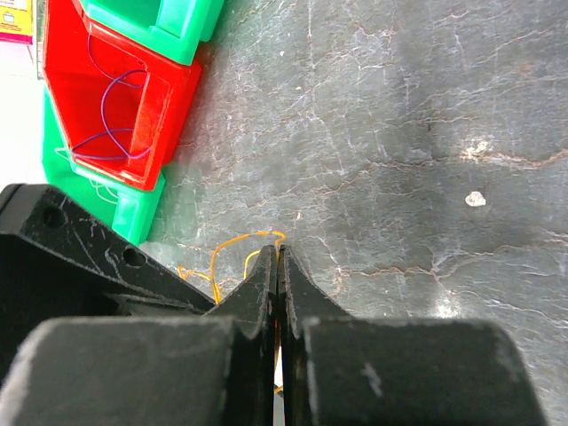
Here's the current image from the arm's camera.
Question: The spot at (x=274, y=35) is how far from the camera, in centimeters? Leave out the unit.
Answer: 20.6

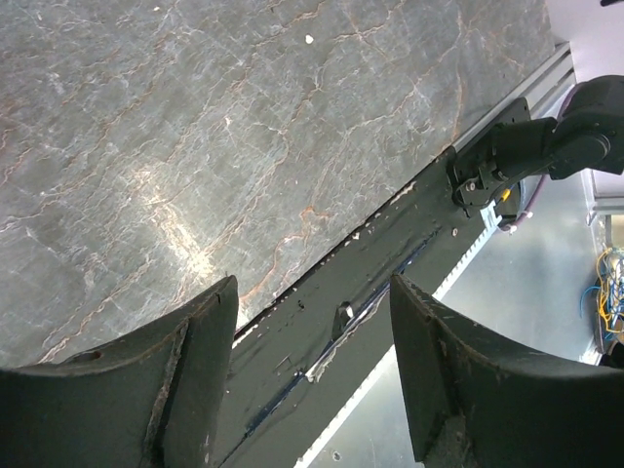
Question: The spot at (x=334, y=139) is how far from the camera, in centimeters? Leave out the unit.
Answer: 30.8

